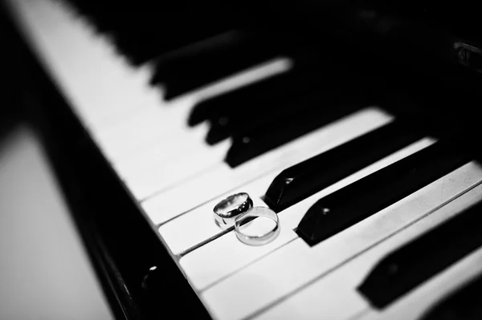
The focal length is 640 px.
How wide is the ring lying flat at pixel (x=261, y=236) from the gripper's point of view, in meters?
0.020m.
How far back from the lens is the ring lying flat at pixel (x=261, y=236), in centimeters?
28.0cm.
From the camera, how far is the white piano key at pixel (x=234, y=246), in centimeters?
28.6cm.
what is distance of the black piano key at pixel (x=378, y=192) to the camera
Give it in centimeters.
29.1cm.
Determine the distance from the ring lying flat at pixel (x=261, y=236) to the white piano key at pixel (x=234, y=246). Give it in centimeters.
1.4cm.
